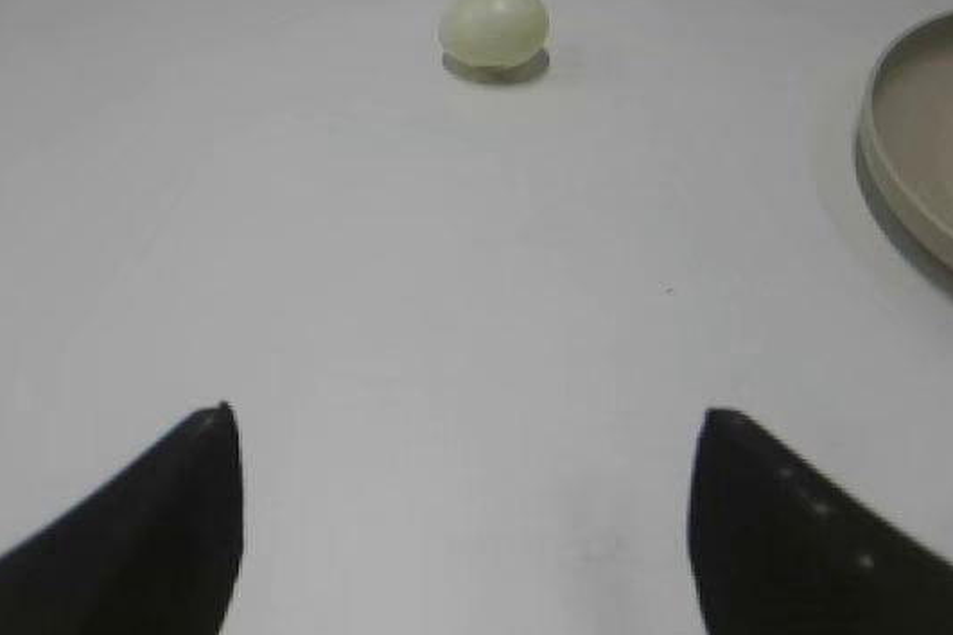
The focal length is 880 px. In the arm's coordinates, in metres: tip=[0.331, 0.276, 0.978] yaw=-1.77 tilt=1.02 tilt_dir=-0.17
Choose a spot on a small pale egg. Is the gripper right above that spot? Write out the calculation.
Small pale egg: at (496, 26)
Going straight down, the gripper lands: below the image
Offset right in the image ≈ 0.016 m
Offset up in the image ≈ 0.316 m
Image right, in the arm's axes = (cos(yaw), sin(yaw)) = (cos(-1.77), sin(-1.77)) = (-0.198, -0.980)
Image up, in the arm's axes = (-sin(yaw), cos(yaw)) = (0.980, -0.198)
Move = offset right · image right + offset up · image up = 0.016 · (-0.198, -0.980) + 0.316 · (0.980, -0.198) = (0.307, -0.078) m
Goal = tip + move = (0.331, 0.276) + (0.307, -0.078) = (0.638, 0.198) m
Distance to move = √(0.307² + (-0.078)²) = 0.317 m
Lined up (within 0.02 m)? 0.317 ≥ 0.02, so no
